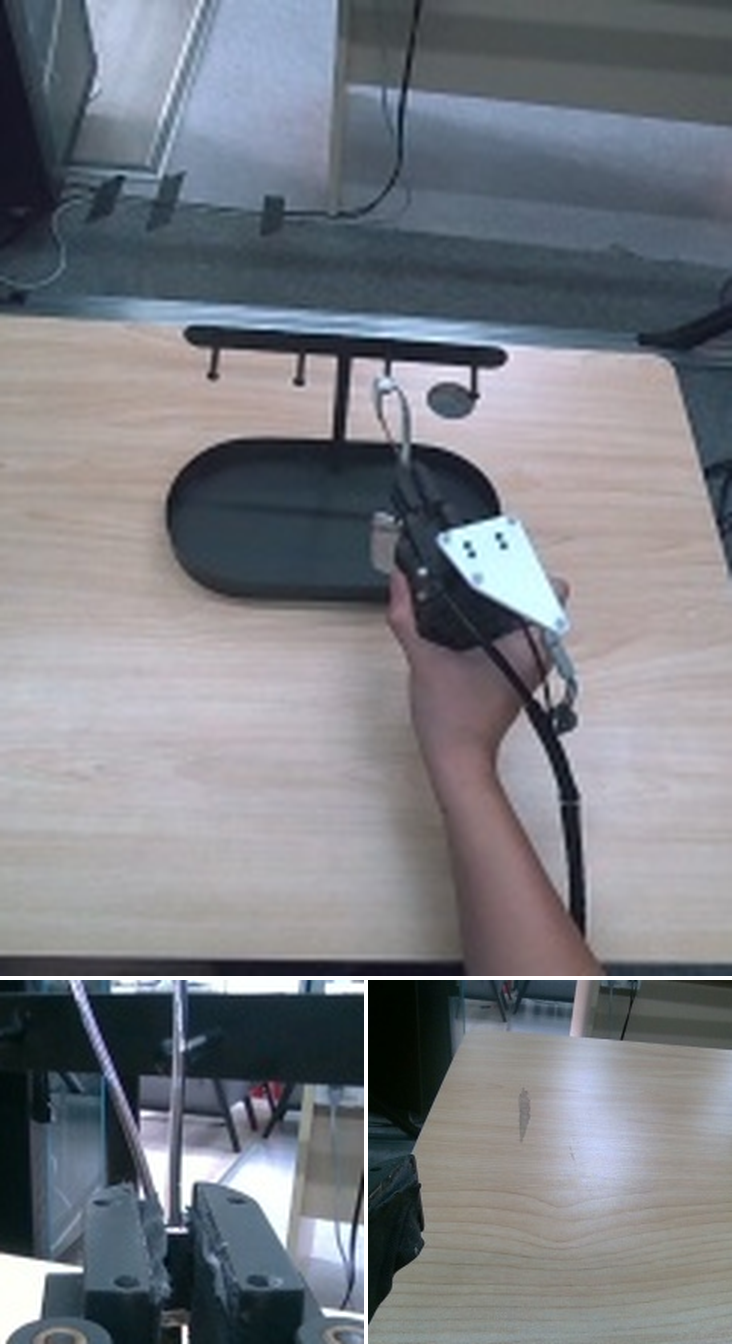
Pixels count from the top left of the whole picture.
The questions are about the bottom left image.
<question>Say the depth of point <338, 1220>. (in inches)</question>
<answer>~57.5 inches</answer>
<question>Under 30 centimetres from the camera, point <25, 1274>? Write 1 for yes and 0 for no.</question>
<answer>0</answer>
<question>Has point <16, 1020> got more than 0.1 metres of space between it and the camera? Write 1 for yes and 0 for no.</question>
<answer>1</answer>
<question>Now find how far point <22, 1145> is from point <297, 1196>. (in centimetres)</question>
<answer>~62.9 centimetres</answer>
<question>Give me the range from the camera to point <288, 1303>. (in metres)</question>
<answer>~0.078 metres</answer>
